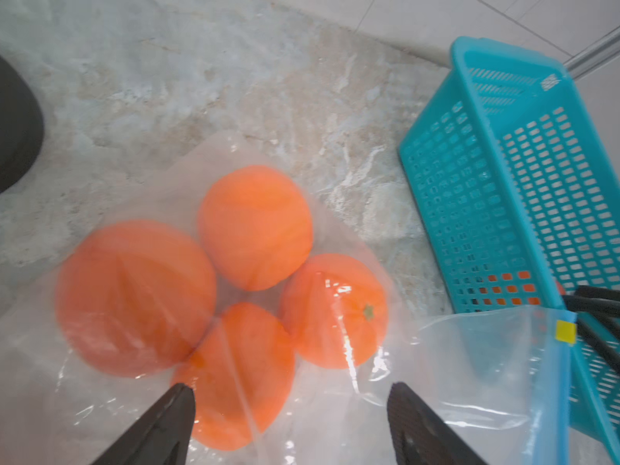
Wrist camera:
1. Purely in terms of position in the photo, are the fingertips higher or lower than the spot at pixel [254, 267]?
Lower
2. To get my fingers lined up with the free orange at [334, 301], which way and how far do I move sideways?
Right: 1.0 inches
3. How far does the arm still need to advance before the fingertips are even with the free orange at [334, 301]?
2.6 inches
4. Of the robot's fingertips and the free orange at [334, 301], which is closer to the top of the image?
The free orange at [334, 301]
